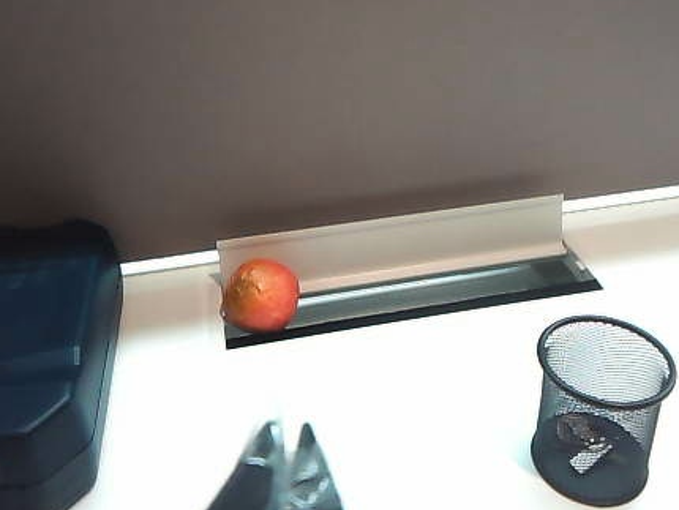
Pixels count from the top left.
Need depth of the basket at (603, 408) from the camera. Answer in a sentence.
=> It's roughly 460 mm from the lens.
Measure longest side of the basket at (603, 408). Tell me briefly.
=> 130 mm end to end.
